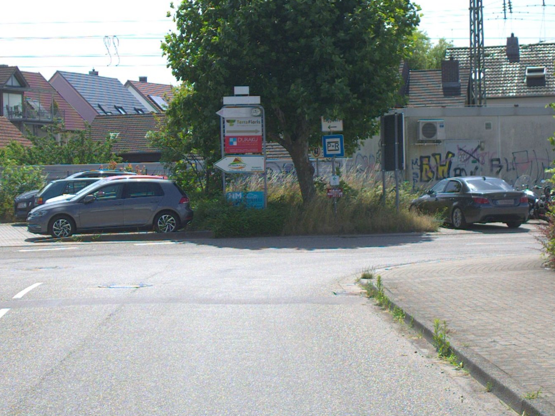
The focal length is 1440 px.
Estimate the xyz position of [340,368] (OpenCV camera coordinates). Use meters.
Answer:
(0.52, 1.31, 11.81)

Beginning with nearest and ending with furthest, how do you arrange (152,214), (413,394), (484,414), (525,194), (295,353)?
(484,414)
(413,394)
(295,353)
(152,214)
(525,194)

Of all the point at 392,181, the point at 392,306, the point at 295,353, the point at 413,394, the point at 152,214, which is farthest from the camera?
the point at 392,181

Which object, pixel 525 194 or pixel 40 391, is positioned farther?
pixel 525 194

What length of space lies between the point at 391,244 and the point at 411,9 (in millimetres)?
7507

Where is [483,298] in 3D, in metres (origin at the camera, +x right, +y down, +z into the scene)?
(2.42, 1.06, 16.97)

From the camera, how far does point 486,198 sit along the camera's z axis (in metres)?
38.4

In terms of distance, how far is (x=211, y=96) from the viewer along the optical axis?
39608mm

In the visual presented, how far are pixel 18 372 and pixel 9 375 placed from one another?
8.6 inches

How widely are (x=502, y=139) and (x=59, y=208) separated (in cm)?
1650

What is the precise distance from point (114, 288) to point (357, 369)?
29.7 ft

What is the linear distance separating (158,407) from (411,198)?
29243 millimetres

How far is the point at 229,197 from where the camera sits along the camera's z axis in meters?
42.5

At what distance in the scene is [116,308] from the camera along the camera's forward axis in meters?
17.4

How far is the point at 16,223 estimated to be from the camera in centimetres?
4302

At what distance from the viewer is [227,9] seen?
38.2 metres

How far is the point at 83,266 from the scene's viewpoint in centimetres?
2619

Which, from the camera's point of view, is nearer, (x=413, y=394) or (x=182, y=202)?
(x=413, y=394)

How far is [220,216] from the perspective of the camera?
3712 centimetres

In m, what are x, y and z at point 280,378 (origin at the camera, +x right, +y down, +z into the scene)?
(0.03, 1.33, 11.21)

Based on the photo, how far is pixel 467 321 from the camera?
14.5 meters

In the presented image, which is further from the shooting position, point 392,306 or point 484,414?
point 392,306

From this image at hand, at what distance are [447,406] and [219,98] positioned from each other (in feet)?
99.1
